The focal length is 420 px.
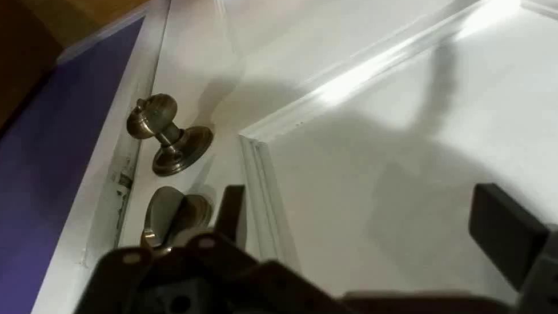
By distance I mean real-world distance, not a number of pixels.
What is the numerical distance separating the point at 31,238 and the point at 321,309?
43.7cm

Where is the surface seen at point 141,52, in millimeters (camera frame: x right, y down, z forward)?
(-245, -187, 744)

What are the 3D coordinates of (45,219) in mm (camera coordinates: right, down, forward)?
(-248, 67, 448)

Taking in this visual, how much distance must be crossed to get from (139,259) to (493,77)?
0.975 feet

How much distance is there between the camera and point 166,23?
930 mm

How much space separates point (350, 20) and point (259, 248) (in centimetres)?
30.3

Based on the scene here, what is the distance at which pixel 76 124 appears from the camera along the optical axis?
25.83 inches

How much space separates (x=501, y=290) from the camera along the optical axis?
19.6 cm

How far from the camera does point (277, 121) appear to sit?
1.285ft

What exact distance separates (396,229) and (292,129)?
0.164 m

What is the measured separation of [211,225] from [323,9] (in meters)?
0.360

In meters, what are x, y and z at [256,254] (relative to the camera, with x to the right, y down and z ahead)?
(-0.014, 0.062, 0.264)

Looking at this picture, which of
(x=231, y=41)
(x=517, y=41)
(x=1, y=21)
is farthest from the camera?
(x=1, y=21)

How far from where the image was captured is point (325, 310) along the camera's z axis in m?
0.084

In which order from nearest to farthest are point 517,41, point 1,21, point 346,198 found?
point 346,198, point 517,41, point 1,21

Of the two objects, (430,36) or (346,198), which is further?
(430,36)

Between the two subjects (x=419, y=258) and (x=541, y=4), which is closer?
(x=419, y=258)

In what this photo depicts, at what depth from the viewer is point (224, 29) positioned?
0.695m

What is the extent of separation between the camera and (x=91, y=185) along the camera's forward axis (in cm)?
41.4

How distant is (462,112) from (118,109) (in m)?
0.434

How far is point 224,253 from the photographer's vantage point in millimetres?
113

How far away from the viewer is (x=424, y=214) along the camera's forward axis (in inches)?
9.81

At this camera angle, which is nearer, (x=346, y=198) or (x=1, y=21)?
(x=346, y=198)
